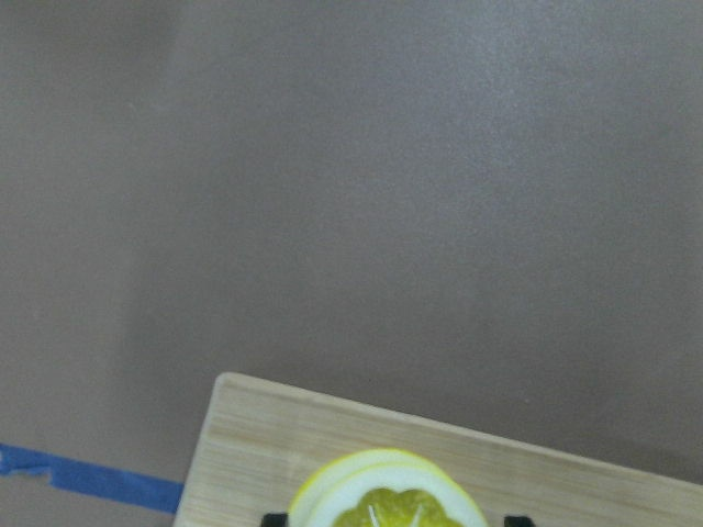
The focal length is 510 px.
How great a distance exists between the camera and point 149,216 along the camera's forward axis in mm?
200

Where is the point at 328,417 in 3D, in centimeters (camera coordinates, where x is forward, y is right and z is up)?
(17.4, -0.8, -5.3)

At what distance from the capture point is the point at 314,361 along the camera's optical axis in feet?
0.618

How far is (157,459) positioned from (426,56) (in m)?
0.191

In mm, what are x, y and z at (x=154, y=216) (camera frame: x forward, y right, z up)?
(200, -78, 18)

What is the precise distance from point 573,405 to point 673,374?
4.0 centimetres

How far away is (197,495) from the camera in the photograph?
0.168m

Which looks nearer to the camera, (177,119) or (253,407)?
(253,407)

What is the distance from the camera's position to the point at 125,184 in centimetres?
20.3

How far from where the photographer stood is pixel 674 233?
0.202 metres

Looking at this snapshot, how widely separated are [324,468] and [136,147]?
0.144 m

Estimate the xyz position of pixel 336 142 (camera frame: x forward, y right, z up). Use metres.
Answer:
(0.208, -0.007, 0.049)

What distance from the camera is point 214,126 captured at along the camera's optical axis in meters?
0.209

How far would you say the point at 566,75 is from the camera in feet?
0.711

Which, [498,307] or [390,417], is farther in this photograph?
[498,307]

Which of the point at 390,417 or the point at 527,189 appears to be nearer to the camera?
the point at 390,417

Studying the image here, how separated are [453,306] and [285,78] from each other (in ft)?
0.386

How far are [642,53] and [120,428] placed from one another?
0.260 m

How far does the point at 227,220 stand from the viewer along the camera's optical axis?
200mm

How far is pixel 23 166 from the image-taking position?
0.204 metres

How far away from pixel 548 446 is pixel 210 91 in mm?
192
